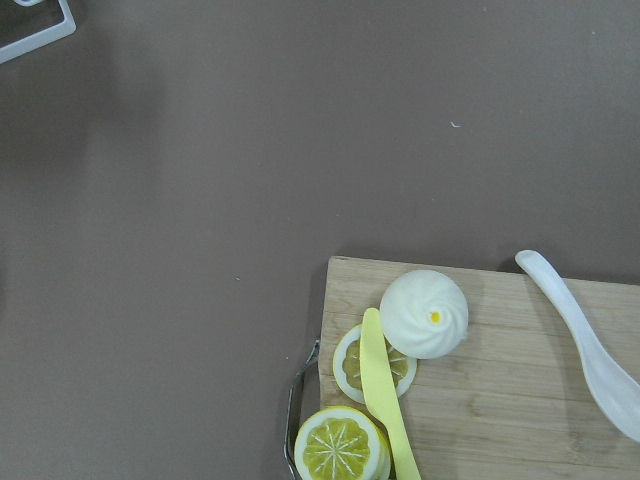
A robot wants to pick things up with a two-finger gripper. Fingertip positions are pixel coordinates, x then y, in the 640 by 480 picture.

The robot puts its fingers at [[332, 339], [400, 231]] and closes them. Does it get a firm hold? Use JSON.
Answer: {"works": false, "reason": "misses"}

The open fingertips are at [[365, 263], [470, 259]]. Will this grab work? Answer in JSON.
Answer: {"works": false, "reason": "slips"}

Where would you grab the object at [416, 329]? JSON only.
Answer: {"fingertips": [[400, 369], [440, 257]]}

